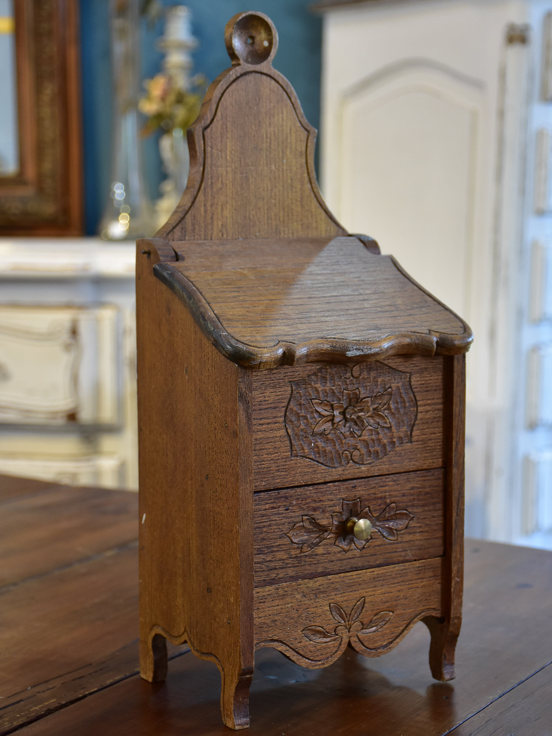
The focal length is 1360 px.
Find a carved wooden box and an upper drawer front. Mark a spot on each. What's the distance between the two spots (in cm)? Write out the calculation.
Carved wooden box: at (291, 410), depth ≈ 80.3 cm
Upper drawer front: at (346, 420), depth ≈ 82.4 cm
Difference across the image ≈ 3.4 cm
Depth difference = 82.4 − 80.3 = 2.1 cm
Total distance = √(difference across the image² + depth difference²) = √(3.4² + 2.1²) = 4.0 cm
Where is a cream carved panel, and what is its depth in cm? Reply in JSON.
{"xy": [414, 170], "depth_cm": 192.7}
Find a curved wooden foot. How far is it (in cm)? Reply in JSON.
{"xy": [441, 648], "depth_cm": 86.5}
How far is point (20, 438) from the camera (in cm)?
202.7
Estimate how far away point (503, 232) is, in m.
1.825
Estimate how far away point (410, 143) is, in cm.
192.8
